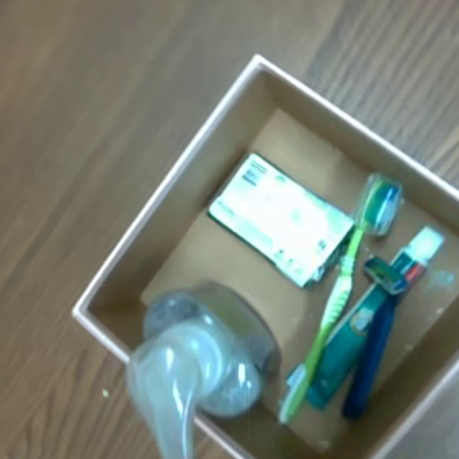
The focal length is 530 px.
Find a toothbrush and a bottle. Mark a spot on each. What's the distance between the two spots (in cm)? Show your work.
Toothbrush: pixel (379, 198), depth ≈ 33.6 cm
Bottle: pixel (204, 355), depth ≈ 27.0 cm
Gap in the image plane ≈ 14.1 cm
Depth gap = 33.6 - 27.0 = 6.6 cm
Distance = sqrt(gap in the image plane^2 + depth gap^2) = sqrt(14.1^2 + 6.6^2) = 15.6 cm
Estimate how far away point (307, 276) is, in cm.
35.8
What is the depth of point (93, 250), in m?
0.427
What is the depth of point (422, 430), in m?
0.369
